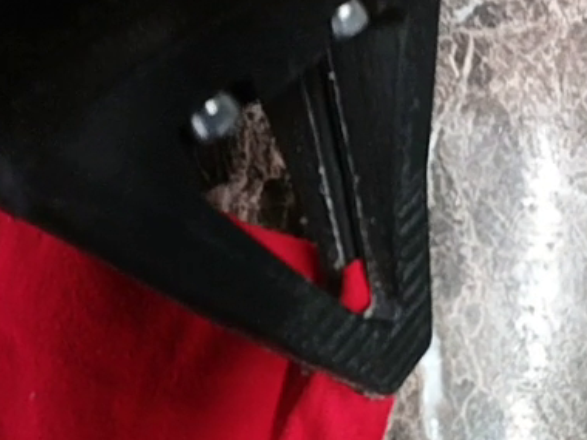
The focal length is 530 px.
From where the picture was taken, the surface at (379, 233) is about 8cm away.
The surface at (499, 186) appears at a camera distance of 11cm.
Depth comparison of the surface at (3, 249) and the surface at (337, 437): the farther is the surface at (3, 249).
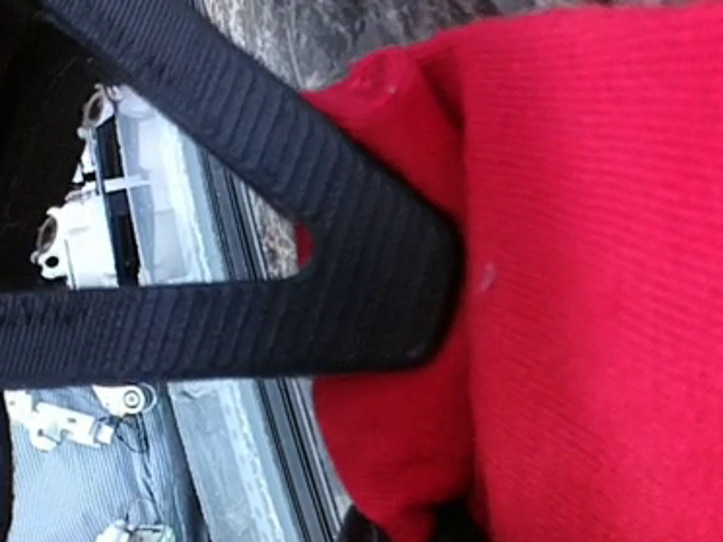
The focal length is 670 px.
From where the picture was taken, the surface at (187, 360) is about 6cm away.
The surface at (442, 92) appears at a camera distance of 7cm.
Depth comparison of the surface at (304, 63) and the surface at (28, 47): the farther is the surface at (304, 63).
